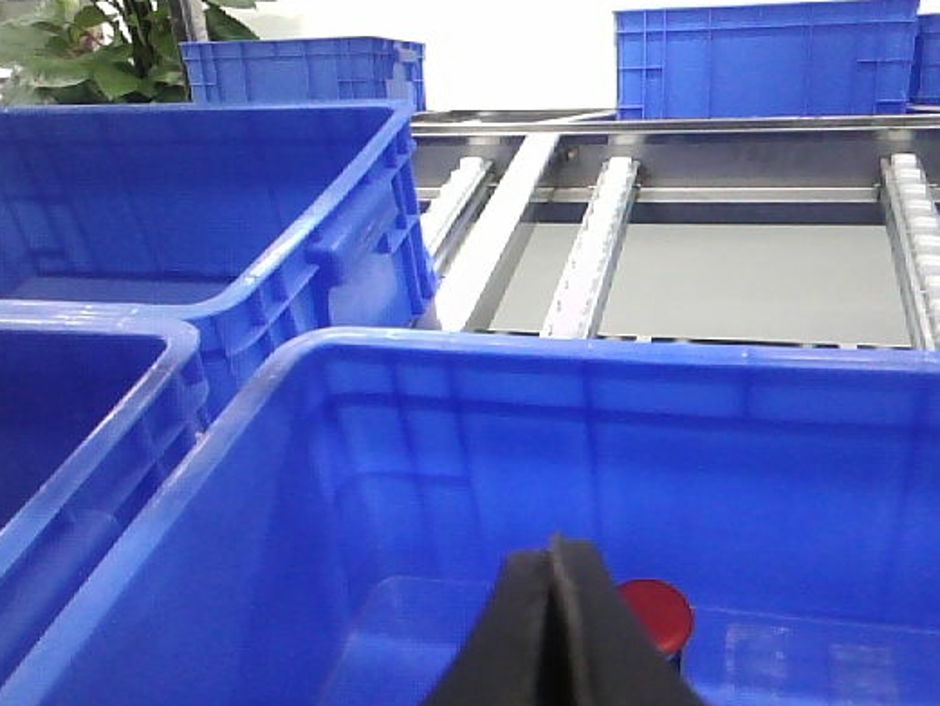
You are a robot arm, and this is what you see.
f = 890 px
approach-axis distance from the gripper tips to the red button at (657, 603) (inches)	8.8
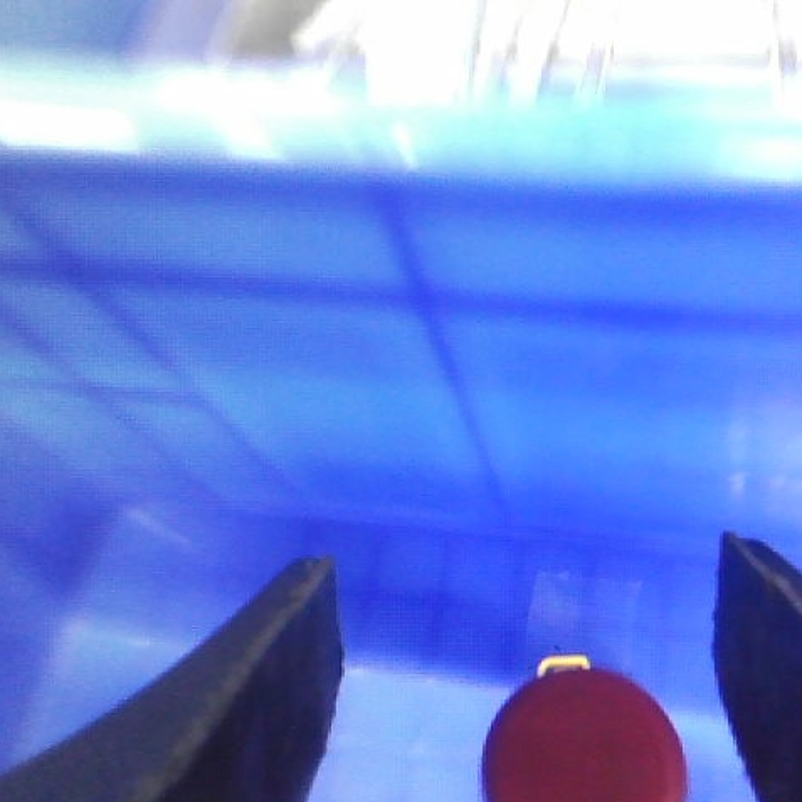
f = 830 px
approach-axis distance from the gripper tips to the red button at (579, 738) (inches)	1.4
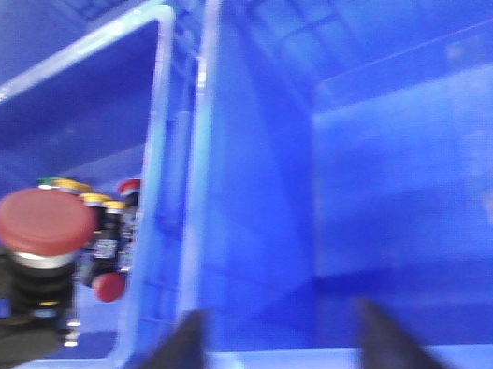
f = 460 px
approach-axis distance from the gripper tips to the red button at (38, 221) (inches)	2.9
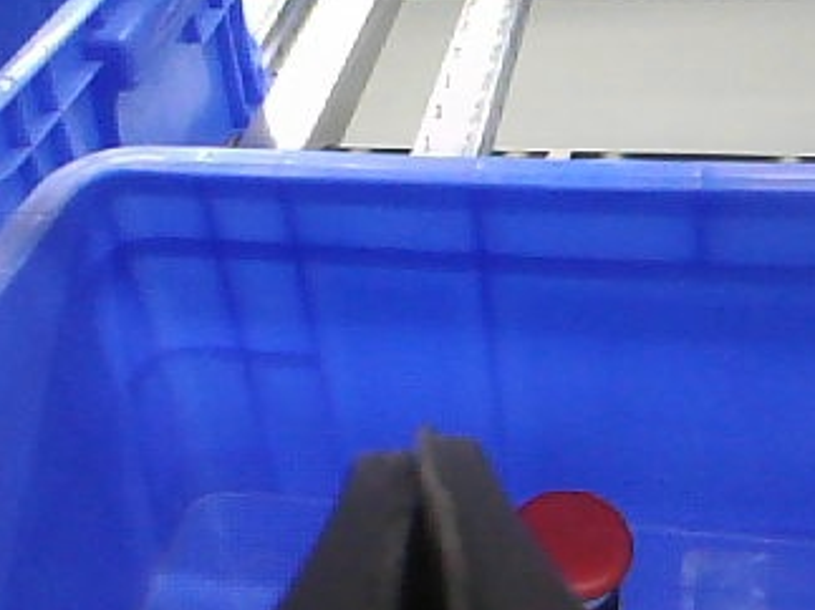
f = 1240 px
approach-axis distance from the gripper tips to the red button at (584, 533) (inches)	8.7
